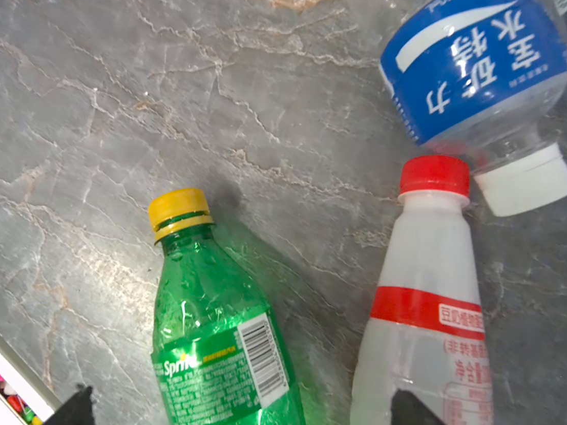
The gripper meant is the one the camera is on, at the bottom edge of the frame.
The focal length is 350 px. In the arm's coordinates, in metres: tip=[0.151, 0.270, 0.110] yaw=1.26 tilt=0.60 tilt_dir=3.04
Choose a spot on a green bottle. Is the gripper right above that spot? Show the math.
Green bottle: pixel (224, 372)
Going straight down, the gripper lands at: (253, 362)
Gap right in the picture ≈ -0.011 m
Gap up in the picture ≈ -0.002 m
Picture right, in the arm's axes = (cos(yaw), sin(yaw)) = (cos(1.26), sin(1.26)) = (0.306, 0.952)
Picture up, in the arm's axes = (-sin(yaw), cos(yaw)) = (-0.952, 0.306)
Move = gap right × picture right + gap up × picture up = -0.011 × (0.306, 0.952) + (-0.002) × (-0.952, 0.306) = (-0.001, -0.011) m
New position = tip + move = (0.151, 0.270) + (-0.001, -0.011) = (0.150, 0.259) m
Distance to move = √((-0.001)² + (-0.011)²) = 0.011 m
Lined up (within 0.02 m)? 0.011 < 0.02, so yes
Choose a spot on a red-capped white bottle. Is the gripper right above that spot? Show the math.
Red-capped white bottle: pixel (422, 352)
Going straight down, the gripper lands at: (253, 362)
Gap right in the picture ≈ 0.067 m
Gap up in the picture ≈ 0.004 m
Picture right, in the arm's axes = (cos(yaw), sin(yaw)) = (cos(1.26), sin(1.26)) = (0.306, 0.952)
Picture up, in the arm's axes = (-sin(yaw), cos(yaw)) = (-0.952, 0.306)
Move = gap right × picture right + gap up × picture up = 0.067 × (0.306, 0.952) + 0.004 × (-0.952, 0.306) = (0.017, 0.065) m
New position = tip + move = (0.151, 0.270) + (0.017, 0.065) = (0.168, 0.335) m
Distance to move = √(0.017² + 0.065²) = 0.067 m
Lined up (within 0.02 m)? 0.067 ≥ 0.02, so no
